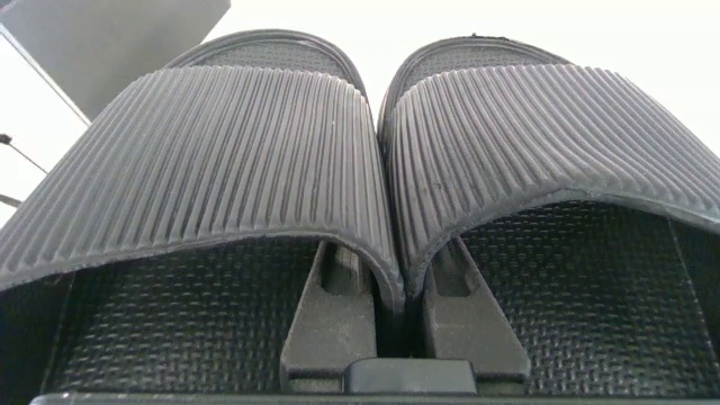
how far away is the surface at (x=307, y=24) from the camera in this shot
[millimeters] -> 372 millimeters
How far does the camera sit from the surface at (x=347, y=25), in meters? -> 0.370 meters
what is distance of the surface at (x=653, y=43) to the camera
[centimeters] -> 34.8 centimeters
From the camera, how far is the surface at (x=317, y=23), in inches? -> 14.7 inches
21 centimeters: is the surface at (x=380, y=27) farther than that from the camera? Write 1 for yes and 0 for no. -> 1
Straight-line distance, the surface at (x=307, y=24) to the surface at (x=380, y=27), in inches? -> 2.9 inches
